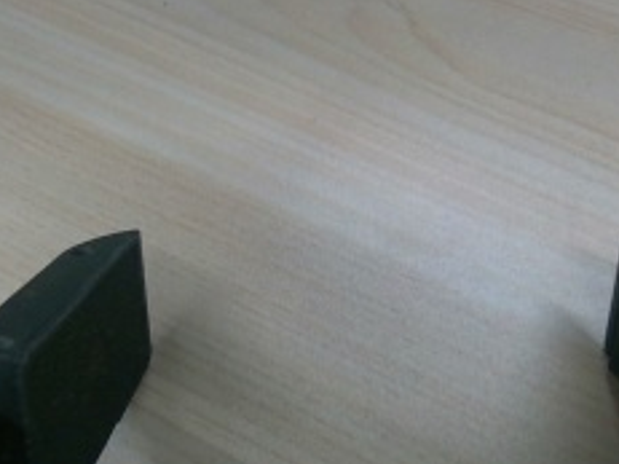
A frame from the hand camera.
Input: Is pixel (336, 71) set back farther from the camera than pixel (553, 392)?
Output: Yes
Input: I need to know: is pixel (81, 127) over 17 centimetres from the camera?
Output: No
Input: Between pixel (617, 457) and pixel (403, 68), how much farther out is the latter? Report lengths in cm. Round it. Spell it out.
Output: Three centimetres
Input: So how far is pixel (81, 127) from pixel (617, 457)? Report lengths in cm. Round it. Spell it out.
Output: Nine centimetres
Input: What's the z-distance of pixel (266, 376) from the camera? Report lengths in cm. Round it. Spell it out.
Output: Eight centimetres
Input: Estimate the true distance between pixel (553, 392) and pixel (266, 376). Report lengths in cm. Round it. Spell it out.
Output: Four centimetres
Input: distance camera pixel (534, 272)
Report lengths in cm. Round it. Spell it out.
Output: Eight centimetres
